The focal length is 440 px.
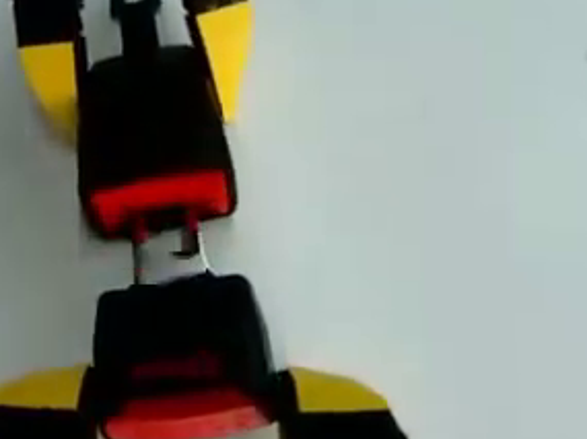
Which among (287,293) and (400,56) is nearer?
(287,293)

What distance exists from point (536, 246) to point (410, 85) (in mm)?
95

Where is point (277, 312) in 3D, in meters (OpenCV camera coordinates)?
(-0.005, 0.031, 0.145)

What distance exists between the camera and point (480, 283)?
15.9cm

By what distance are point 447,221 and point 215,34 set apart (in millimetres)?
115

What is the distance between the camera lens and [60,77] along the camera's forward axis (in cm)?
13.5

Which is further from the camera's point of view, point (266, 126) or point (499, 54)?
point (499, 54)

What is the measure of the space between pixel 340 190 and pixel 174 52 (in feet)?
0.280

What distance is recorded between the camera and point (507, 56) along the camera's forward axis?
22.3 centimetres

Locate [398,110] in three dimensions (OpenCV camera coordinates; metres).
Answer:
(0.050, -0.048, 0.191)

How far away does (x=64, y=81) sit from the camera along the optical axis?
136 mm

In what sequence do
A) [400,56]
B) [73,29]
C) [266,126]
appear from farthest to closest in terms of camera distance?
[400,56] > [266,126] > [73,29]

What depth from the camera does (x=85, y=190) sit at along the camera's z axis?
5.04 inches

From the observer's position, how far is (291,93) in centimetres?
18.7

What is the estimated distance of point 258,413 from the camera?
0.361ft

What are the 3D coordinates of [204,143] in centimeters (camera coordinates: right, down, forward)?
(-2.8, -2.5, 13.8)

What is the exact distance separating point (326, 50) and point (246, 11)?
68 millimetres

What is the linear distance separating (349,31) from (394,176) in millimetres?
88

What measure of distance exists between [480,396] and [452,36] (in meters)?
0.185

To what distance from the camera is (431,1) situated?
23.7 cm

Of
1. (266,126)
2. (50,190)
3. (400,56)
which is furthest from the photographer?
(400,56)

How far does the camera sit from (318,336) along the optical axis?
143 millimetres

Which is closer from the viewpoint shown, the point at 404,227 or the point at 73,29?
the point at 73,29
